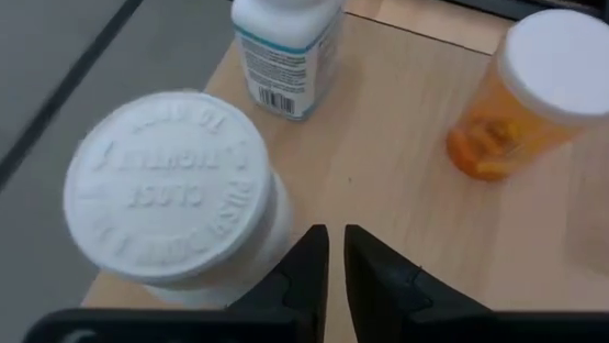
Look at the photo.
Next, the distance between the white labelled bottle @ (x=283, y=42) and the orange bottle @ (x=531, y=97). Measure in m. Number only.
0.091
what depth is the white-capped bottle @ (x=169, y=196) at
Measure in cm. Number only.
8.3
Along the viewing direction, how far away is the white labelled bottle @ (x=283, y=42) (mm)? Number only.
138
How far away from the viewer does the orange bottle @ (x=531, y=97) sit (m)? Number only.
0.121
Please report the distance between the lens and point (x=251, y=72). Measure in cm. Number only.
16.4
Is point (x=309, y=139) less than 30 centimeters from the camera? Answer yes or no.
yes
